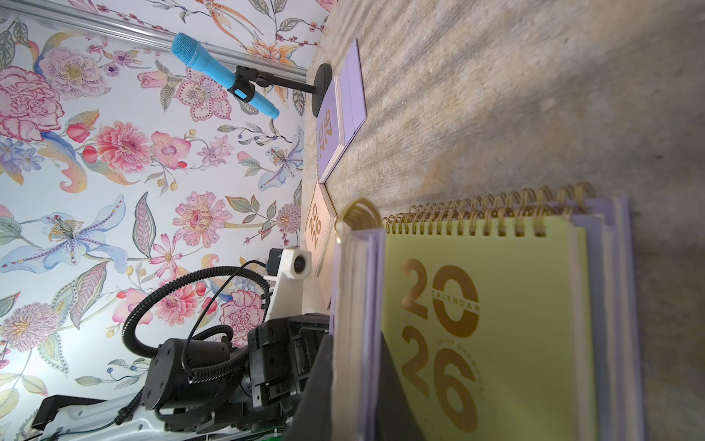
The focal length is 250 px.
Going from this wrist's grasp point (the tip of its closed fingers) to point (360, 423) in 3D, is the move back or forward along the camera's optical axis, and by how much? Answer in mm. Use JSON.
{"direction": "back", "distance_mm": 31}

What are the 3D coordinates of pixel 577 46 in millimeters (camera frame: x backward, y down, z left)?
(-127, -79, -121)

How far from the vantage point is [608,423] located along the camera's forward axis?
0.090 m

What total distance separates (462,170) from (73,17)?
1003mm

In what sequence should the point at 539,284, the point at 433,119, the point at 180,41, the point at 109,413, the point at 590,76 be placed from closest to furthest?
the point at 539,284 < the point at 590,76 < the point at 433,119 < the point at 109,413 < the point at 180,41

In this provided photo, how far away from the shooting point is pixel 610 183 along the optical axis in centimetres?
11.3

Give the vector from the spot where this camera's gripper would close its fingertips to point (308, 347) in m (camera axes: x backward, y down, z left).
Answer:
(-0.141, 0.071, 0.034)

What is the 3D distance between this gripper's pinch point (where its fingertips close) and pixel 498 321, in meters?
0.075

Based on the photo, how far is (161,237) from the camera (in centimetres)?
69.2

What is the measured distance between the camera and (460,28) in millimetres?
201

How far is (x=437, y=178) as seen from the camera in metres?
0.218

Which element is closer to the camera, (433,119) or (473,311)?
(473,311)

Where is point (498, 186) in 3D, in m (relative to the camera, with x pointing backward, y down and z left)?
(-0.164, -0.016, -0.103)

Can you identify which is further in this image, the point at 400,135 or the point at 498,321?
the point at 400,135

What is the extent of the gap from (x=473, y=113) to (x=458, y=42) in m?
0.062

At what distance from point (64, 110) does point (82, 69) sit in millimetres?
115

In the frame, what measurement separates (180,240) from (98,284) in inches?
8.09

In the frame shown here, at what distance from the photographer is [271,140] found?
818mm

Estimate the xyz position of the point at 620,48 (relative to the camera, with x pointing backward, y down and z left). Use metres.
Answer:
(-0.112, -0.069, -0.127)

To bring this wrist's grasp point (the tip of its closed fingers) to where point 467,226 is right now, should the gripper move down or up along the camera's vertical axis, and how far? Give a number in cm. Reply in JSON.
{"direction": "up", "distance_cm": 4.3}

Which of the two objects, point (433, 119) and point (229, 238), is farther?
point (229, 238)

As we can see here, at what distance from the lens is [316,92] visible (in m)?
0.578

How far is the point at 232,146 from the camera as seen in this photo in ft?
2.538

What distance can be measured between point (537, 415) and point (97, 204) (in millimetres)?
909

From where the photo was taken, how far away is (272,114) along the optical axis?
617 mm

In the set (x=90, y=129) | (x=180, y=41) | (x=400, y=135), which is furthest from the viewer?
(x=90, y=129)

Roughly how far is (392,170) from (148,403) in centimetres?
32.0
